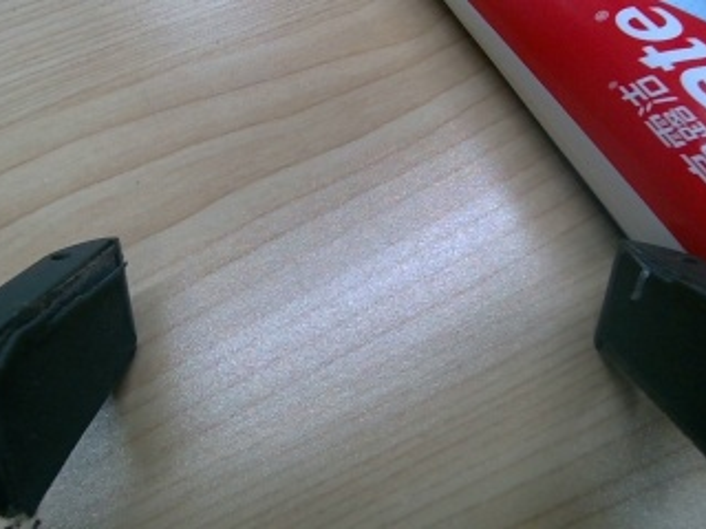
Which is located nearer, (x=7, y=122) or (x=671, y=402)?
(x=671, y=402)

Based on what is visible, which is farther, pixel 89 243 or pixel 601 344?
pixel 601 344

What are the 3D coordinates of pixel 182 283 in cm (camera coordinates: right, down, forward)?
(-3.7, 0.4, 10.2)

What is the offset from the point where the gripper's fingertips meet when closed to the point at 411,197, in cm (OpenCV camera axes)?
(0.8, -1.8, 0.1)

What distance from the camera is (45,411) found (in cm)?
6.1

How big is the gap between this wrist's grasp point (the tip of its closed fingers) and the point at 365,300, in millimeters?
11

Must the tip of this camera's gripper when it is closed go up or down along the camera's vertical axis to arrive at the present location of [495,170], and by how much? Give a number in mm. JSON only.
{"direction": "up", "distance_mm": 25}

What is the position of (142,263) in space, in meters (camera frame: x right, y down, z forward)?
(-0.046, 0.000, 0.103)

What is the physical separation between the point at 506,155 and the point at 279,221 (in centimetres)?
5.8

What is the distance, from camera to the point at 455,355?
0.327 ft

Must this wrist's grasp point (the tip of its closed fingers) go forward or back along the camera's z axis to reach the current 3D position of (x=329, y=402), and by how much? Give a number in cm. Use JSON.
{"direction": "back", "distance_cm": 1.7}

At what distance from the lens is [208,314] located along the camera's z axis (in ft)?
0.33

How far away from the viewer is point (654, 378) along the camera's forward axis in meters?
0.07

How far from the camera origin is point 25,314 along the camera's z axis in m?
0.06

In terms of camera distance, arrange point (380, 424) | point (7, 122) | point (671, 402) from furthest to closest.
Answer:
point (7, 122) > point (380, 424) > point (671, 402)

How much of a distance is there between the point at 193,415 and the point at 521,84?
4.01 inches

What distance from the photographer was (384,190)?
0.371 ft

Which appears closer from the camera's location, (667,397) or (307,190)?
(667,397)

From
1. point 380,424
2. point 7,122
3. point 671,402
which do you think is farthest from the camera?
point 7,122

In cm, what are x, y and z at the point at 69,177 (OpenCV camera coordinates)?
(-6.7, -2.0, 11.0)

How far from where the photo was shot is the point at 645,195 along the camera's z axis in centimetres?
9.3

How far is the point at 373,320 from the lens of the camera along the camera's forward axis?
3.98 inches

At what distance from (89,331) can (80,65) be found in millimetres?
87

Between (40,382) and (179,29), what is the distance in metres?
0.10

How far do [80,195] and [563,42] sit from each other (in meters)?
0.11

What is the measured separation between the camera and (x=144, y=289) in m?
0.10
